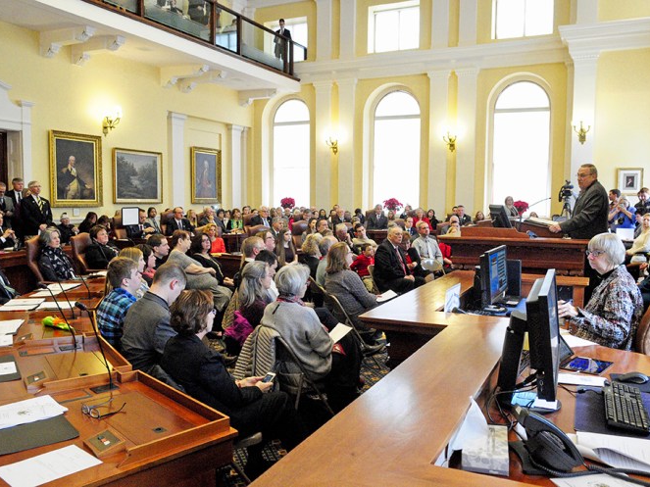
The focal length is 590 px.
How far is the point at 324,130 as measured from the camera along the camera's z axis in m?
15.9

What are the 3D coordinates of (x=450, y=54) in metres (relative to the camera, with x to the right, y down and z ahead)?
(3.00, -4.53, 14.19)

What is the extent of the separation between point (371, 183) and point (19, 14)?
9.18 meters

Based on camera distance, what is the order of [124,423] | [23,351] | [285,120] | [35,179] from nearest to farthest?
[124,423] → [23,351] → [35,179] → [285,120]

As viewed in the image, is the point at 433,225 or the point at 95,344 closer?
the point at 95,344

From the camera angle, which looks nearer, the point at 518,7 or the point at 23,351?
the point at 23,351

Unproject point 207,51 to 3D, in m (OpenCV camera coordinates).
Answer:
(-2.40, -3.93, 12.18)

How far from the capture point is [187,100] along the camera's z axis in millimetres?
14046

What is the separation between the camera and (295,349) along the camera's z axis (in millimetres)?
3610

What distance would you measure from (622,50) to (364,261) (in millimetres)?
8770

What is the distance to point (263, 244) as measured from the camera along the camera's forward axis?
6188 mm

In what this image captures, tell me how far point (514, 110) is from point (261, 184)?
23.0ft

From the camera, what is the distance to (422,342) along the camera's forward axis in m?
3.39

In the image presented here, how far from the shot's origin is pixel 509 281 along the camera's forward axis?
4710 mm

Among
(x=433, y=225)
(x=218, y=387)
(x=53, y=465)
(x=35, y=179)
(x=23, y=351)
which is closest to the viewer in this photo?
(x=53, y=465)

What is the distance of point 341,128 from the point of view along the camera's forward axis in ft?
51.4

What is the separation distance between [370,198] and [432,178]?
203 centimetres

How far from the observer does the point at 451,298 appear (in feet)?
12.1

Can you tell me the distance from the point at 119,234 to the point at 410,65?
832cm

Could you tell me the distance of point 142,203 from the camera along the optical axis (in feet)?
42.4

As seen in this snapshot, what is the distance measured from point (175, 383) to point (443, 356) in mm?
1429

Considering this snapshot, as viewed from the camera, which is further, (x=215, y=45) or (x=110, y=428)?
(x=215, y=45)

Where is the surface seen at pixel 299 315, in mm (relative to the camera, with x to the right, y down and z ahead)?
(-155, 435, 3615)
